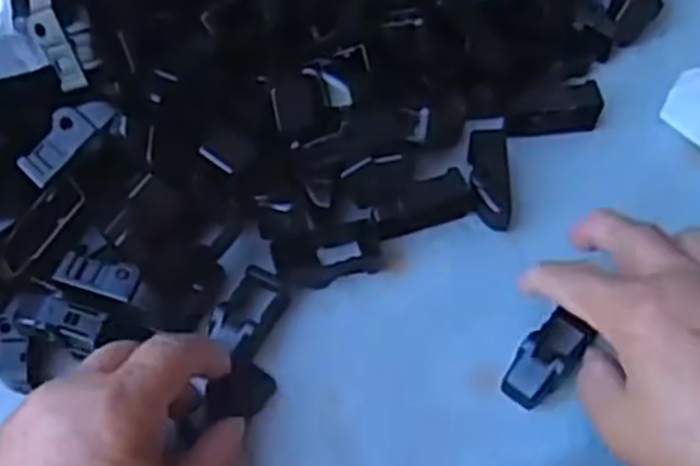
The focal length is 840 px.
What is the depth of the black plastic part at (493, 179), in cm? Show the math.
Edges: (485, 128), (494, 230)
Real size ~ 5.0 cm
Size in the image = sqrt((494 - 485)**2 + (230 - 128)**2) = 102 px
Depth = focal length * real size / size in the image = 840 * 5.0 / 102 = 41.2 cm
